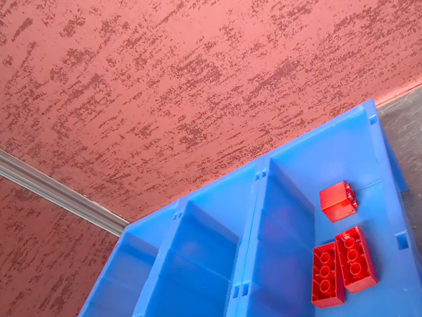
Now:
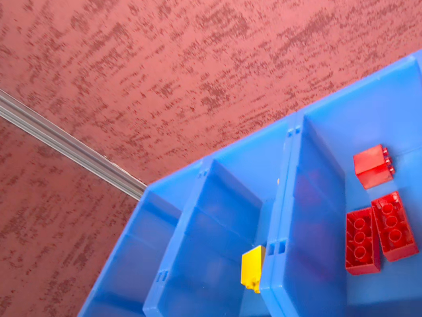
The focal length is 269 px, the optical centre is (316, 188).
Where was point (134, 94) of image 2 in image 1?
[113, 136]
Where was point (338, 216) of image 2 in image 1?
[306, 251]
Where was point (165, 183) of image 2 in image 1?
[142, 224]
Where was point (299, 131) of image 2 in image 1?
[265, 174]
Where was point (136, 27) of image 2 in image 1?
[114, 77]
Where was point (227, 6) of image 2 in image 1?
[200, 57]
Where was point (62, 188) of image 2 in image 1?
[40, 231]
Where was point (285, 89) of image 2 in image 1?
[259, 127]
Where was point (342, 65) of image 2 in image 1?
[311, 104]
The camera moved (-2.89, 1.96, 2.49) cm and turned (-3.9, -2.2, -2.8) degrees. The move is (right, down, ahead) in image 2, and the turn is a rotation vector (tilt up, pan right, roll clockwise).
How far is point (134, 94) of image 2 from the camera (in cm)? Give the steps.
Same point in image 1: (113, 136)
Lens distortion: small, but non-square pixels can throw off triangulation
Depth by eye ~ 55.8 cm
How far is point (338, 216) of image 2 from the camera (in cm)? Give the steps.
Same point in image 1: (306, 251)
Lens distortion: small
Without the rotation = (306, 251) rotated by (3.9, 2.2, 2.8) degrees = (314, 232)
Parallax in x = 314 - 338 = -24 px
Pixels from centre = 314 - 316 = -2 px
Depth = (focal length * move right - pixels from centre * move ahead) / parallax = (269 * (-2.89) - (-2) * 2.49) / (-24) = (-777.41 - (-4.98)) / (-24) = -772.43 / (-24) = 32.2 cm
